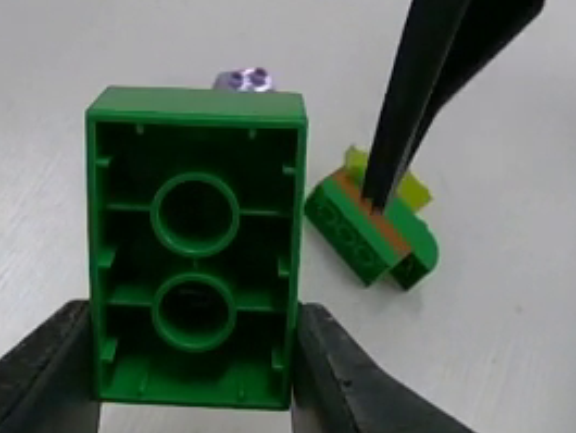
[INFO] range to the point at (44, 201) (cm): 45.8
[INFO] viewer distance to the point at (55, 333) (cm): 12.2
[INFO] the point at (557, 375)/the point at (337, 373) farther from lens: point at (557, 375)
[INFO] true distance the point at (44, 201) to the point at (7, 140) (cm): 4.3
[INFO] the point at (253, 162) camera range (cm): 13.1
[INFO] the point at (7, 140) camera distance (cm): 46.7
[INFO] camera-to-point at (381, 268) distance (cm): 48.8
